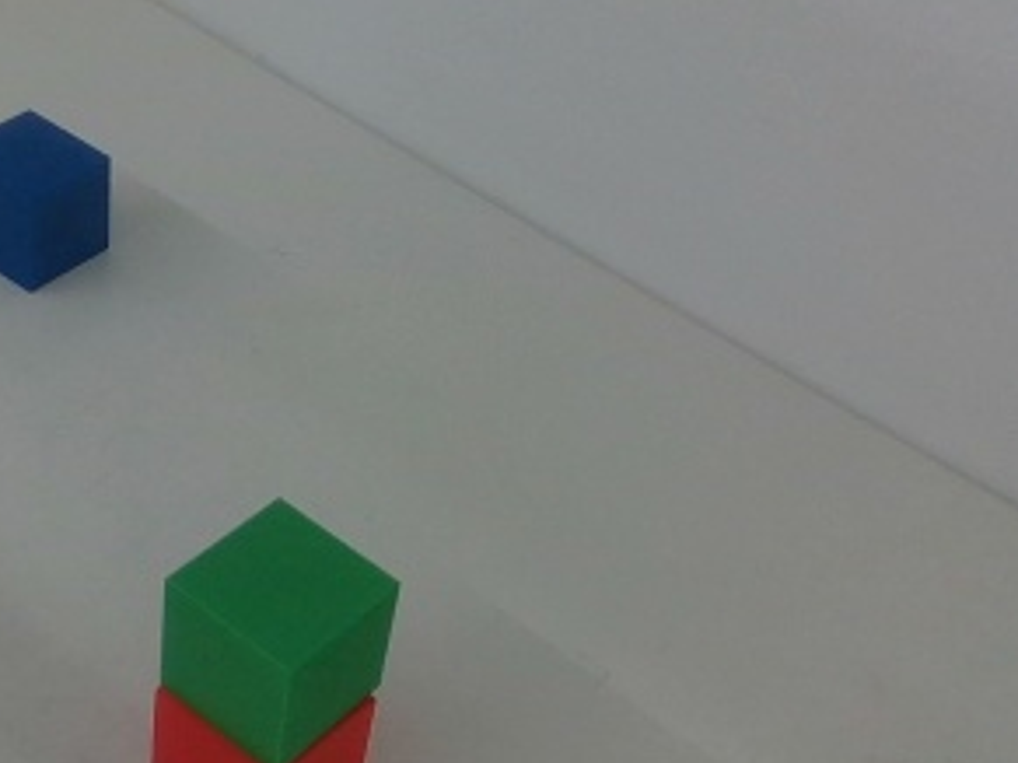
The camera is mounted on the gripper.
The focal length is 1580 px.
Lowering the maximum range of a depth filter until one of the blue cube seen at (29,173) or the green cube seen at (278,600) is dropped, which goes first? the blue cube
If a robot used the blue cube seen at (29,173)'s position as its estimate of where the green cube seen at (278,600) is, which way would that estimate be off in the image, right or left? left
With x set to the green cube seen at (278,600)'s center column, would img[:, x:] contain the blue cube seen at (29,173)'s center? no
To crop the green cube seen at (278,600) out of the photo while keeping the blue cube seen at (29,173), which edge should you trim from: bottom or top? bottom
